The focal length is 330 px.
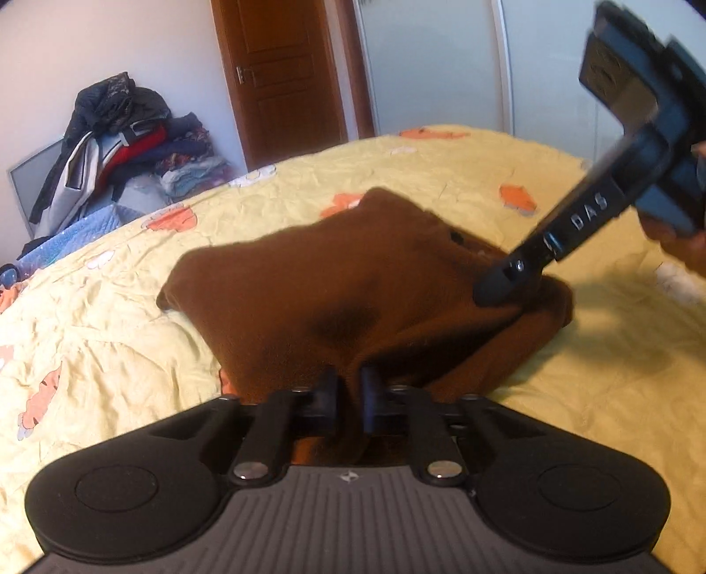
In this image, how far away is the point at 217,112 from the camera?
2066 mm

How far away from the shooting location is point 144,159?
1.538 m

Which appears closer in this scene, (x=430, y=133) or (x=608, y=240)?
(x=608, y=240)

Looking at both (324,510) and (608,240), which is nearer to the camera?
(324,510)

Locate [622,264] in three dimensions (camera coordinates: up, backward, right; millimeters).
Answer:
(31, -244, 272)

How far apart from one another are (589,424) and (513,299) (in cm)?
9.0

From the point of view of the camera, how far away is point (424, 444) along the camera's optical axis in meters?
0.069

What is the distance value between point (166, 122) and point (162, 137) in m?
0.111

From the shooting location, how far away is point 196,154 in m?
1.784

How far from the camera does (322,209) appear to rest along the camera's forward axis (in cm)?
43.0

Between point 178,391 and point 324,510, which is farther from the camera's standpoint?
point 178,391

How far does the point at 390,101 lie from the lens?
4.403 feet

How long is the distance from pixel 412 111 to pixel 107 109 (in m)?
1.694

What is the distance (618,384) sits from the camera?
15.5 cm

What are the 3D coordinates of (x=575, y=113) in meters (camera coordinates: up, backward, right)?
(0.506, -0.654, 0.627)

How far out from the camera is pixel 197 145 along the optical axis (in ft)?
5.849

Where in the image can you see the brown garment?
(353, 283)

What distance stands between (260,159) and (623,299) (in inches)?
103.05

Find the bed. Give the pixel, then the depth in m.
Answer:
[110, 345], 0.262 m
